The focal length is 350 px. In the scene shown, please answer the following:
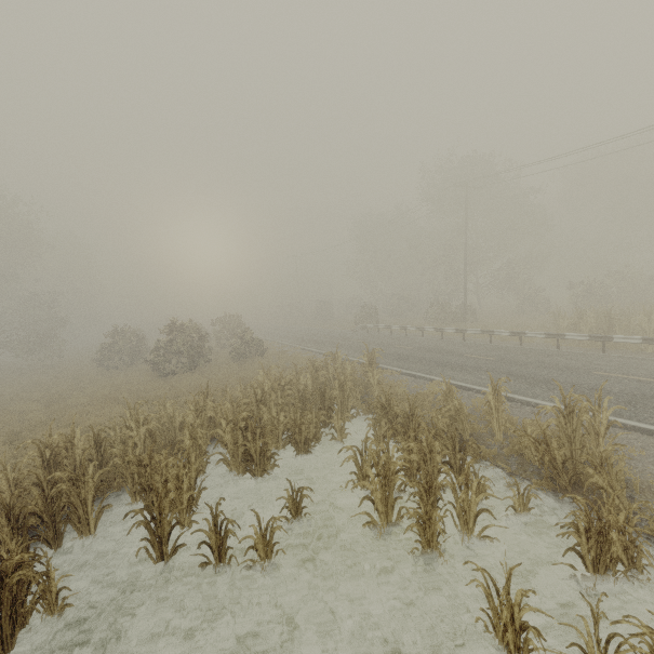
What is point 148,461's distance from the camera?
7.41m

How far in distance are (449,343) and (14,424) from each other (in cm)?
2232

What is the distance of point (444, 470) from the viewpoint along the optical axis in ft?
20.4

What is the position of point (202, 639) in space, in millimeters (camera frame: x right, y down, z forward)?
(-1857, 4675, 5141)

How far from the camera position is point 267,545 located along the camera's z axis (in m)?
5.93

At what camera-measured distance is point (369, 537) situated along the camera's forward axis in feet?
22.9

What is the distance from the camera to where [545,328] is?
75.6 feet

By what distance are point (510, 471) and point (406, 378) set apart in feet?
25.4

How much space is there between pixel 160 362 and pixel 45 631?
17908mm

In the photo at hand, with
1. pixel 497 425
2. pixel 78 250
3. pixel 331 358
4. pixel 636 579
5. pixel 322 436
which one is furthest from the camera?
pixel 78 250

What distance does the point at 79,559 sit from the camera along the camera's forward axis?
6778 millimetres

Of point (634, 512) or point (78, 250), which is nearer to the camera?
point (634, 512)

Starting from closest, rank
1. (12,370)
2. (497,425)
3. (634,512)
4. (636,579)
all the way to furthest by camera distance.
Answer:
(636,579)
(634,512)
(497,425)
(12,370)

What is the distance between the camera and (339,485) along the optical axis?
8.79m

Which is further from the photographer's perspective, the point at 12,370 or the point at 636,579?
the point at 12,370

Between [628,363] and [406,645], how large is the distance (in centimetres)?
1365

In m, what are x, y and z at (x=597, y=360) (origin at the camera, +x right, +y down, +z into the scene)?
(11.03, 1.38, 14.05)

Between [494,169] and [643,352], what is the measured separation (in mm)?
26472

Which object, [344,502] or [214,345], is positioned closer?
[344,502]

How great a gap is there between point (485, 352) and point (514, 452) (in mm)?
10537

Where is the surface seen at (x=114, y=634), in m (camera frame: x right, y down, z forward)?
(-3.26, 4.71, 5.28)
